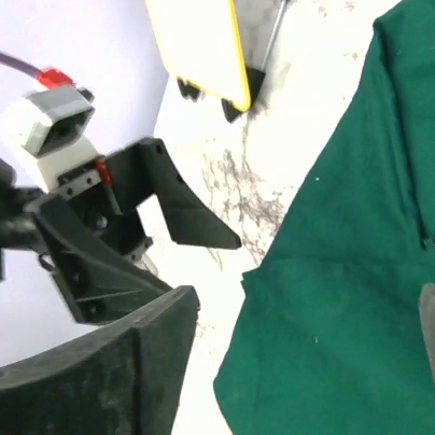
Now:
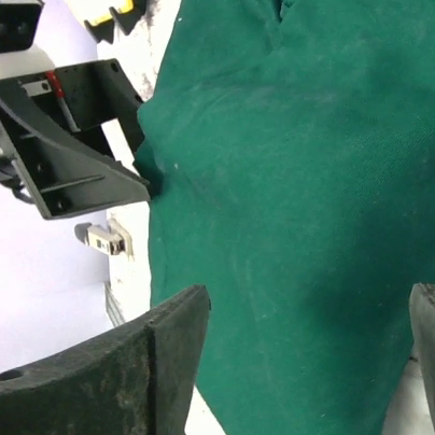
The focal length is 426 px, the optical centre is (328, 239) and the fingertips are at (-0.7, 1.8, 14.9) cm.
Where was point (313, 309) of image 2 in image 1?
out of view
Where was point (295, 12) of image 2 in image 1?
out of view
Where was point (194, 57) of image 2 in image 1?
[325, 220]
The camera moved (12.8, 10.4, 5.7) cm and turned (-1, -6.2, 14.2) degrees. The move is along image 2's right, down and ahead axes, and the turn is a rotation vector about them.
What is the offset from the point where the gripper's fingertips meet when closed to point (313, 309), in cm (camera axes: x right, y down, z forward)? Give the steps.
Match in image 1: out of view, so can't triangulate
Depth by eye ≈ 16.9 cm
Right of the camera = (x - centre x) · depth / focal length = (313 - 328) · 16.9 / 426 = -0.6 cm
Down from the camera = (y - centre y) · depth / focal length = (309 - 239) · 16.9 / 426 = 2.8 cm
From the fingertips = (right, down, depth) - fingertips = (-0.6, 2.8, 16.9) - (-0.7, 1.8, 14.9) = (0.1, 1.0, 2.0) cm
Between the fingers? no
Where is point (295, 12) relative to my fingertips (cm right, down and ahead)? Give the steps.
Match in image 1: out of view, so can't triangulate
Depth by eye ≈ 23.0 cm
Right of the camera = (x - centre x) · depth / focal length = (295 - 328) · 23.0 / 426 = -1.8 cm
Down from the camera = (y - centre y) · depth / focal length = (12 - 239) · 23.0 / 426 = -12.3 cm
From the fingertips = (right, down, depth) - fingertips = (-1.8, -12.3, 23.0) - (-0.7, 1.8, 14.9) = (-1.1, -14.1, 8.1) cm
Between the fingers? no
